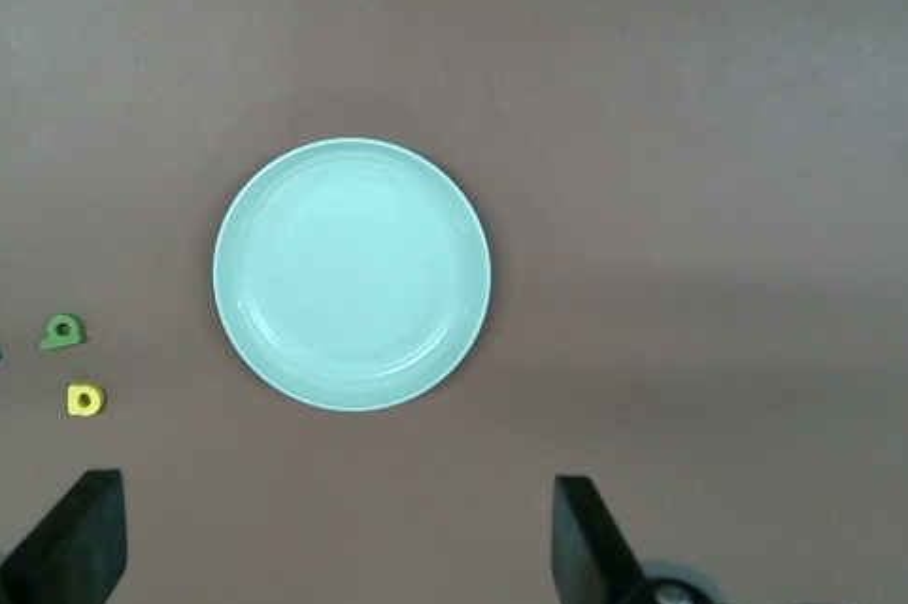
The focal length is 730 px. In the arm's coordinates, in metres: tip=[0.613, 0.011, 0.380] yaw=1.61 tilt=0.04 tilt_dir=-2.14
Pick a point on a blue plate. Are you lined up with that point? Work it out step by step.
Blue plate: at (353, 251)
Where the gripper would land: (389, 257)
Error right in the image ≈ -0.025 m
Error up in the image ≈ 0.004 m
Image right, in the arm's axes = (cos(yaw), sin(yaw)) = (cos(1.61), sin(1.61)) = (-0.039, 0.999)
Image up, in the arm's axes = (-sin(yaw), cos(yaw)) = (-0.999, -0.039)
Move = error right × image right + error up × image up = -0.025 × (-0.039, 0.999) + 0.004 × (-0.999, -0.039) = (-0.003, -0.025) m
Goal = tip + move = (0.613, 0.011) + (-0.003, -0.025) = (0.610, -0.014) m
Distance to move = √((-0.003)² + (-0.025)²) = 0.025 m
Lined up (within 0.02 m)? 0.025 ≥ 0.02, so no
